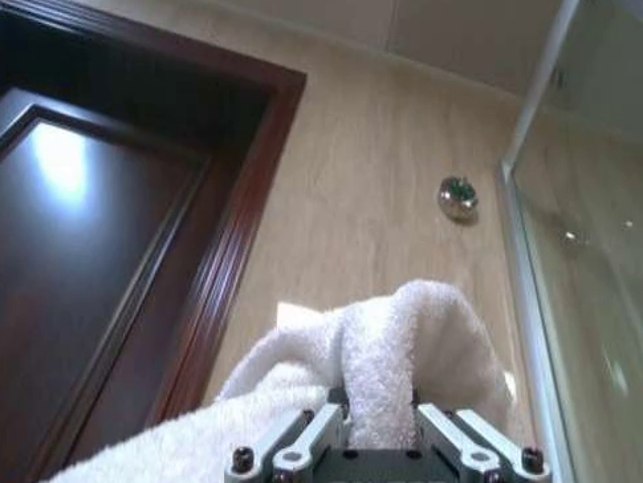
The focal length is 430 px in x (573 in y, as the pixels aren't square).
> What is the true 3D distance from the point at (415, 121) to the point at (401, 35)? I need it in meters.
0.248 meters
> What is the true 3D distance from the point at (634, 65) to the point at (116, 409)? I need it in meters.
0.907 meters
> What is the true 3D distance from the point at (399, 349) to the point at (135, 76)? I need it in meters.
1.107 meters
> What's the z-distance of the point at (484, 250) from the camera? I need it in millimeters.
883 millimeters
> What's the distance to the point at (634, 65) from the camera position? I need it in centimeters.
64.2 centimeters
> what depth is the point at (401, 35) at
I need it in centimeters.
125.9 centimeters
